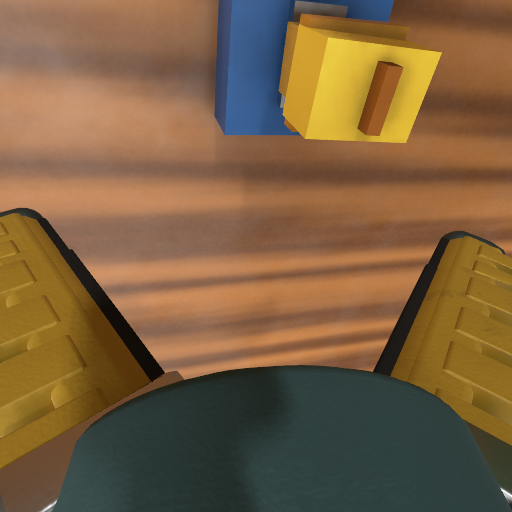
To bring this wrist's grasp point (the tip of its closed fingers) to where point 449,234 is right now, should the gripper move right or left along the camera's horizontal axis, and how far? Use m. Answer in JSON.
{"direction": "right", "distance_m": 0.060}

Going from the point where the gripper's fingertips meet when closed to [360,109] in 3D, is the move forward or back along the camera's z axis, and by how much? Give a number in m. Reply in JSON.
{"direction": "forward", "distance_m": 0.023}

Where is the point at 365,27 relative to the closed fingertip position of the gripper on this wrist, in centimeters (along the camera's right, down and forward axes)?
(4.3, -8.8, 2.5)

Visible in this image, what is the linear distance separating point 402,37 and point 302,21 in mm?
41

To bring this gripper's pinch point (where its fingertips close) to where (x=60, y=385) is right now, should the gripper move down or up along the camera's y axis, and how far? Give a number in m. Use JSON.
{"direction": "down", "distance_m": 0.019}

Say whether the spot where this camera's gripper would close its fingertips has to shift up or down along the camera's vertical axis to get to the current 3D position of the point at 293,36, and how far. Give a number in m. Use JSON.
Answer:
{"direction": "up", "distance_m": 0.098}

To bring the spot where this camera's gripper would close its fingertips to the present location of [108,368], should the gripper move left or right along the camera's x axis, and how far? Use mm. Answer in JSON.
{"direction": "left", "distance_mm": 23}

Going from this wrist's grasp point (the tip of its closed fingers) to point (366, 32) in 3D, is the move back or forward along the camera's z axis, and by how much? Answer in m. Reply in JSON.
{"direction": "forward", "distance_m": 0.026}

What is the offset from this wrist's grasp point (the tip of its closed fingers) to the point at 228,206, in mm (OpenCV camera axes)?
(-18, -37, 148)

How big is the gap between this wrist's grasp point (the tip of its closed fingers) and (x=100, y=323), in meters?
0.055

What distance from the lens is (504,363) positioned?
76mm

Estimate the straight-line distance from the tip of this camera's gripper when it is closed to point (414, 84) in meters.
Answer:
0.093

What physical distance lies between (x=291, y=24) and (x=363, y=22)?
0.125 ft

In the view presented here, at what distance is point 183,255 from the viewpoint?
0.926 ft

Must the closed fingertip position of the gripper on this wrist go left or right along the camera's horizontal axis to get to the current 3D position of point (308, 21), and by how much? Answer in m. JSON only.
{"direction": "right", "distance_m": 0.021}

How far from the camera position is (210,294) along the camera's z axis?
0.316m

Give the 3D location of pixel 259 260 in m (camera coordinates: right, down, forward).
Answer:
(0.003, 0.004, 0.306)

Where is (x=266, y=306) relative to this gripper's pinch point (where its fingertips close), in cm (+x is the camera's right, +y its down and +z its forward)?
(1.1, 4.5, 22.6)

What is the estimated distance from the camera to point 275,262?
0.313m

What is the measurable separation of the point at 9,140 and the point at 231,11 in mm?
135
